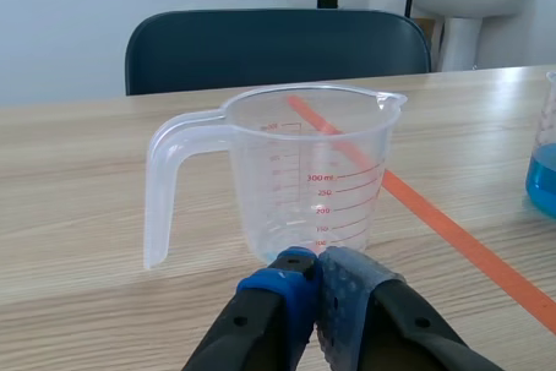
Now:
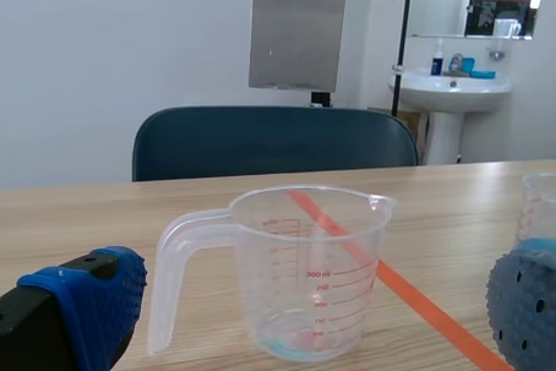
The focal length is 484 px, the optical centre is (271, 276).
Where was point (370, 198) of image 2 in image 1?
[378, 96]
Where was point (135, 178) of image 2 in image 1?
[129, 91]
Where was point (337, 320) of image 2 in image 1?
[340, 228]
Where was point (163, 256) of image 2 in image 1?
[153, 163]
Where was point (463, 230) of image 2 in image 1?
[477, 139]
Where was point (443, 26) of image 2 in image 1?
out of view
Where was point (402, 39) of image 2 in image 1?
out of view
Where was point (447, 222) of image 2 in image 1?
[461, 130]
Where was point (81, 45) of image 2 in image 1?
out of view
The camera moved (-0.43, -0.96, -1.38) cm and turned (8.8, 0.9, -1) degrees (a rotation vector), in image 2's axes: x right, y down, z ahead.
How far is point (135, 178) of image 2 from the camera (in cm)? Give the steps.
Match in image 1: (129, 91)
Lens distortion: small
With the camera's turn undone = (129, 91) rotated by (-8.8, -0.9, 1) degrees = (130, 169)
Shift in y = 169 − 178 = -9 px, too small to triangulate
Estimated depth ≈ 68.0 cm
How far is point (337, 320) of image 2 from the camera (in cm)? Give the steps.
Match in image 1: (340, 228)
Lens distortion: small
With the camera's turn undone = (340, 228) rotated by (-8.8, -0.9, 1) degrees = (332, 304)
Shift in y = 304 − 320 = -16 px
Pixels from centre = 304 − 276 = 28 px
Depth = (focal length × move down − pixels from centre × move ahead) ÷ shift = (484 × (-0.96) − 28 × (-1.38)) ÷ (-16) = (-464.64 − (-38.64)) ÷ (-16) = -426 ÷ (-16) = 26.6 cm
